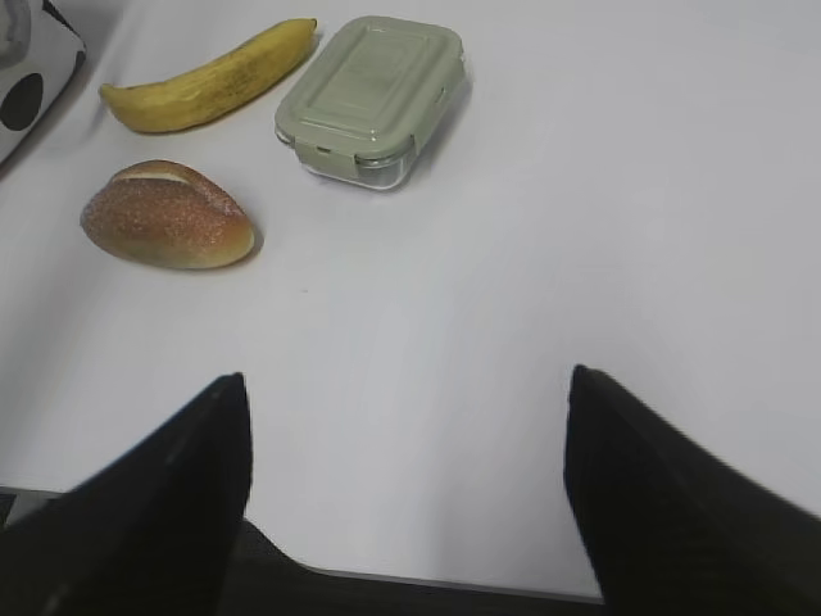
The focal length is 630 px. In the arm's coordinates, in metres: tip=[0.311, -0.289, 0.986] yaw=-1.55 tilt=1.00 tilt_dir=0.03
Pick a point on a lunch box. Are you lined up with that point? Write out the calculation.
Lunch box: pixel (371, 96)
Where the gripper would land if lowered vertically: (407, 586)
Offset right in the picture ≈ -0.021 m
Offset up in the picture ≈ 0.296 m
Picture right, in the arm's axes = (cos(yaw), sin(yaw)) = (cos(-1.55), sin(-1.55)) = (0.021, -1.000)
Picture up, in the arm's axes = (-sin(yaw), cos(yaw)) = (1.000, 0.021)
Move = offset right × picture right + offset up × picture up = -0.021 × (0.021, -1.000) + 0.296 × (1.000, 0.021) = (0.296, 0.027) m
Target = tip + move = (0.311, -0.289) + (0.296, 0.027) = (0.607, -0.262) m
Length of the move = √(0.296² + 0.027²) = 0.297 m
Lined up (within 0.02 m)? 0.297 ≥ 0.02, so no
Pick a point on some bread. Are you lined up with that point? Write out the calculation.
Bread: pixel (168, 214)
Where the gripper would land if lowered vertically: (407, 586)
Offset right in the picture ≈ -0.145 m
Offset up in the picture ≈ 0.207 m
Picture right, in the arm's axes = (cos(yaw), sin(yaw)) = (cos(-1.55), sin(-1.55)) = (0.021, -1.000)
Picture up, in the arm's axes = (-sin(yaw), cos(yaw)) = (1.000, 0.021)
Move = offset right × picture right + offset up × picture up = -0.145 × (0.021, -1.000) + 0.207 × (1.000, 0.021) = (0.204, 0.149) m
Target = tip + move = (0.311, -0.289) + (0.204, 0.149) = (0.515, -0.140) m
Length of the move = √(0.204² + 0.149²) = 0.253 m
Lined up (within 0.02 m)? 0.253 ≥ 0.02, so no
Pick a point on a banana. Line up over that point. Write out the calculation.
Banana: pixel (204, 84)
Where the gripper would land if lowered vertically: (407, 586)
Offset right in the picture ≈ -0.154 m
Offset up in the picture ≈ 0.360 m
Picture right, in the arm's axes = (cos(yaw), sin(yaw)) = (cos(-1.55), sin(-1.55)) = (0.021, -1.000)
Picture up, in the arm's axes = (-sin(yaw), cos(yaw)) = (1.000, 0.021)
Move = offset right × picture right + offset up × picture up = -0.154 × (0.021, -1.000) + 0.360 × (1.000, 0.021) = (0.357, 0.162) m
Target = tip + move = (0.311, -0.289) + (0.357, 0.162) = (0.668, -0.127) m
Length of the move = √(0.357² + 0.162²) = 0.392 m
Lined up before moving (within 0.02 m)? 0.392 ≥ 0.02, so no
